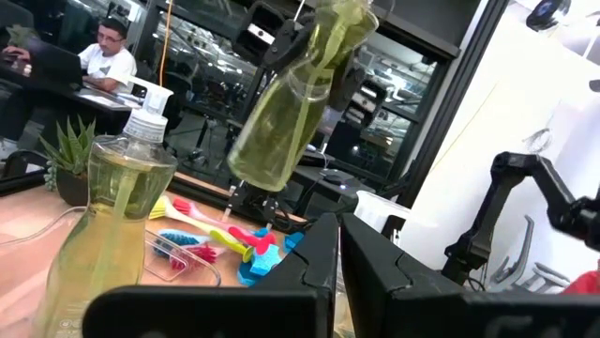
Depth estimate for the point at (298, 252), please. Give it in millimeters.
74 mm
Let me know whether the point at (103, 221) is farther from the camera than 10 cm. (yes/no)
yes
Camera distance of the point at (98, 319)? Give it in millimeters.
37 mm
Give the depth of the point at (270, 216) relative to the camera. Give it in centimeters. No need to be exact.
79 cm
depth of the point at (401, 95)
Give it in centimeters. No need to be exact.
273 cm
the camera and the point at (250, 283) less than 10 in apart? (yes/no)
no
